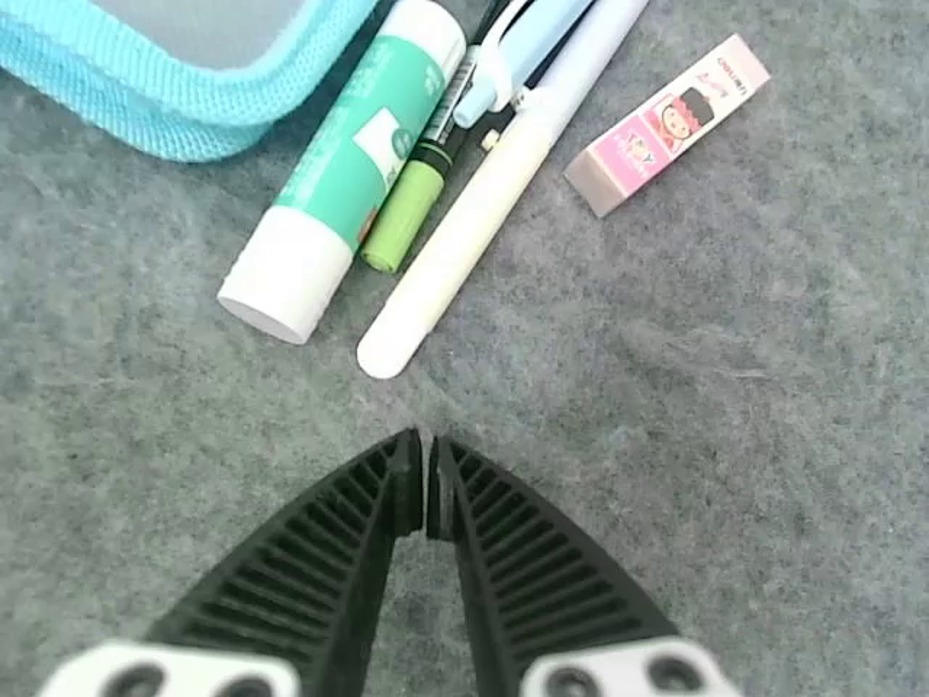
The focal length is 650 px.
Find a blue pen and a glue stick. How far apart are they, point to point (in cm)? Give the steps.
Blue pen: pixel (508, 66), depth ≈ 15.7 cm
Glue stick: pixel (350, 174), depth ≈ 13.7 cm
Gap in the image plane ≈ 4.6 cm
Depth gap = 15.7 - 13.7 = 2.0 cm
Total distance = √(gap in the image plane² + depth gap²) = √(4.6² + 2.0²) = 5.0 cm
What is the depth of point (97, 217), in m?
0.14
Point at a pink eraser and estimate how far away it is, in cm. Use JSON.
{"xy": [668, 122], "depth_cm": 16.5}
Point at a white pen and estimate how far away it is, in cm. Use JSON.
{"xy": [494, 190], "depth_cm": 15.4}
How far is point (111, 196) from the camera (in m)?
0.14
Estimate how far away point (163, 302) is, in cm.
14.0
